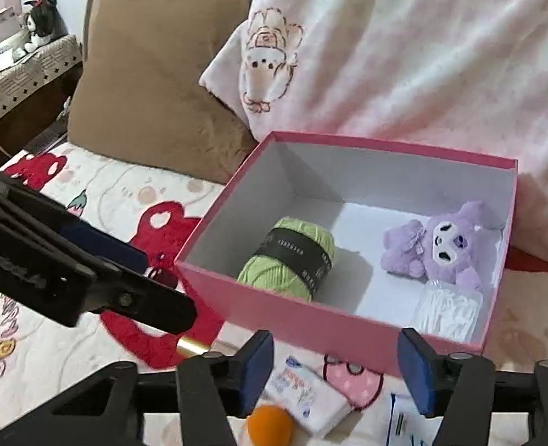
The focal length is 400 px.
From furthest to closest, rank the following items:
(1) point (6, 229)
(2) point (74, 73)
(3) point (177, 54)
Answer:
(2) point (74, 73) → (3) point (177, 54) → (1) point (6, 229)

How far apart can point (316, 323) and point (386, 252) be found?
0.448 ft

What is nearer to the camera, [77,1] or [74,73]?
[77,1]

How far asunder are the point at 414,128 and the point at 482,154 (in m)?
0.092

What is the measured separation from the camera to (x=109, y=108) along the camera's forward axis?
751mm

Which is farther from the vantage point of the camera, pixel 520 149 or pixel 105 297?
pixel 520 149

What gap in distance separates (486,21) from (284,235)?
0.973 ft

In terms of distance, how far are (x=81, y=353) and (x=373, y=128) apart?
1.469ft

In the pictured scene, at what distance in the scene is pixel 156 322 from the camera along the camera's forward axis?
17.0 centimetres

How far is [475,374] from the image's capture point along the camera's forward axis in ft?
0.264

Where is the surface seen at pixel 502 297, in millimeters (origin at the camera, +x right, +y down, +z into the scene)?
(230, 74, 365)

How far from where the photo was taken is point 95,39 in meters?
0.816

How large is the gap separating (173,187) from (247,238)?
226 mm

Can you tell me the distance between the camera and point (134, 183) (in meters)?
0.693

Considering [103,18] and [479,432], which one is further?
[103,18]

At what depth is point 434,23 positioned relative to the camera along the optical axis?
0.361m

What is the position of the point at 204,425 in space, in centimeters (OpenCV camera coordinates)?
(-1.3, 3.6, 6.6)

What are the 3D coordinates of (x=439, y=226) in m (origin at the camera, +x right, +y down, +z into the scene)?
(0.169, 0.002, 0.399)

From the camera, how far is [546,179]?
13.26 inches

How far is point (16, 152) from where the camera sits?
4.416 ft

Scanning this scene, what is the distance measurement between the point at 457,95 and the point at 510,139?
7.2cm

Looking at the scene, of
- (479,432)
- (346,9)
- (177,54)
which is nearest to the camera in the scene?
(479,432)

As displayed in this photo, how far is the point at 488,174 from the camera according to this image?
1.200ft
